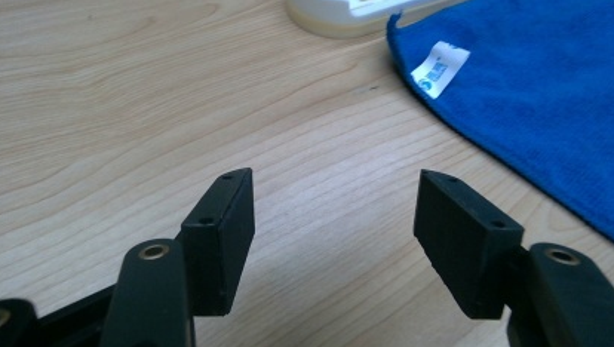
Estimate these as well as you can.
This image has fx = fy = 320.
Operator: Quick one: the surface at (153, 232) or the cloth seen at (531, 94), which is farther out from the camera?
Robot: the cloth seen at (531, 94)
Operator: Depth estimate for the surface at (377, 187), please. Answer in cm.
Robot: 14.9 cm
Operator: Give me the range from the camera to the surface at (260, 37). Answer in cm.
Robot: 20.2 cm
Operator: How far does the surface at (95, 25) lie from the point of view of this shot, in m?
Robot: 0.196 m
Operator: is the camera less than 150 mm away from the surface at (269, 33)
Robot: no
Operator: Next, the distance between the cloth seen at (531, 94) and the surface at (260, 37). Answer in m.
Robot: 0.166 m
